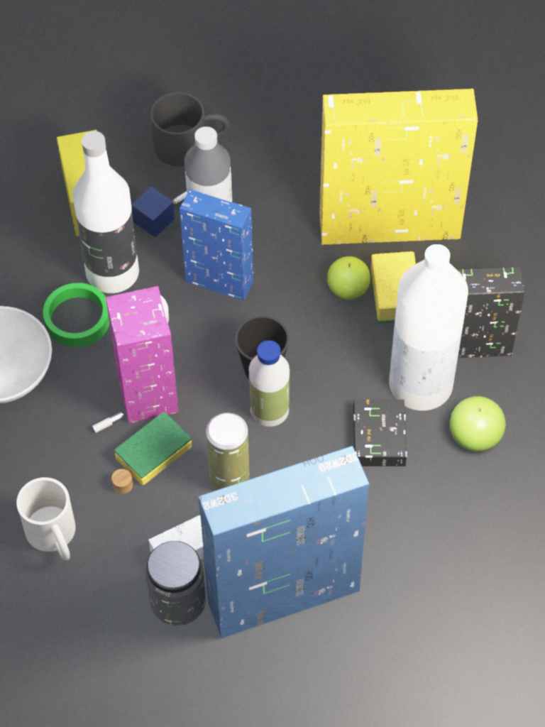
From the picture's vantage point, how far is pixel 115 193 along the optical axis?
2384 mm

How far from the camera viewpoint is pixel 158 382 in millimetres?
2370

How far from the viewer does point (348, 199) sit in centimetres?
250.1

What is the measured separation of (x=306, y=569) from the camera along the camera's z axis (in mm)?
2193

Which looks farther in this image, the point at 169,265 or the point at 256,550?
the point at 169,265

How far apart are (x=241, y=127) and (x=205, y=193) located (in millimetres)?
219

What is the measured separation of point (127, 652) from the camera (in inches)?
89.38

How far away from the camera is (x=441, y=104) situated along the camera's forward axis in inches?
93.55

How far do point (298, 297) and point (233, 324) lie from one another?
0.335ft

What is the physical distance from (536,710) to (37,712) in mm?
622

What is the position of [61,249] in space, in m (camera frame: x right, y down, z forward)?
(-0.306, -0.165, 2.592)

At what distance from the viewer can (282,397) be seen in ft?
7.82

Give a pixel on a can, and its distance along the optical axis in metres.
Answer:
(227, 450), 2.276 metres

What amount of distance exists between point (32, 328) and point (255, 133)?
0.48 metres

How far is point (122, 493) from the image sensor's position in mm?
2386

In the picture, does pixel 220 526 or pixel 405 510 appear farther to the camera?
pixel 405 510

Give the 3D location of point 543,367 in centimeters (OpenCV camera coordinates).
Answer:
(37.7, 0.5, 248.4)

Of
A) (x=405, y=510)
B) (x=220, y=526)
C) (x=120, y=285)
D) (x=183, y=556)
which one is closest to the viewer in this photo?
(x=220, y=526)
